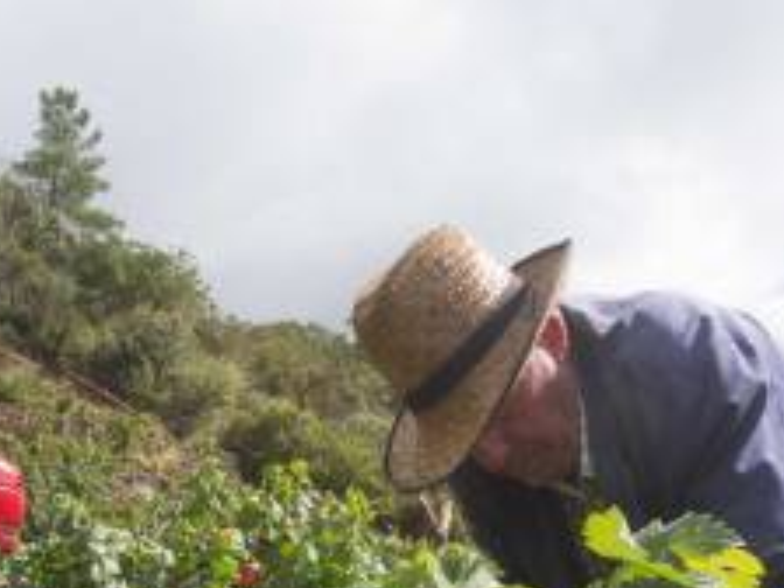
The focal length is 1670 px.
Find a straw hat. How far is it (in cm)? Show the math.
Position in the image: (449, 344)
Edges: (393, 484), (484, 250)
Apparent size = √((484 − 393)² + (484 − 250)²) = 251 px
Actual size ≈ 38.7 cm
Distance = focal length × actual size / apparent size = 1670 × 38.7 / 251 = 257.5 cm
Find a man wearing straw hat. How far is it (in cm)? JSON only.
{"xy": [607, 418], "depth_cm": 244.7}
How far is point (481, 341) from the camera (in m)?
2.549
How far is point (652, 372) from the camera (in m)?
2.390
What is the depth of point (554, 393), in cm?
253.9
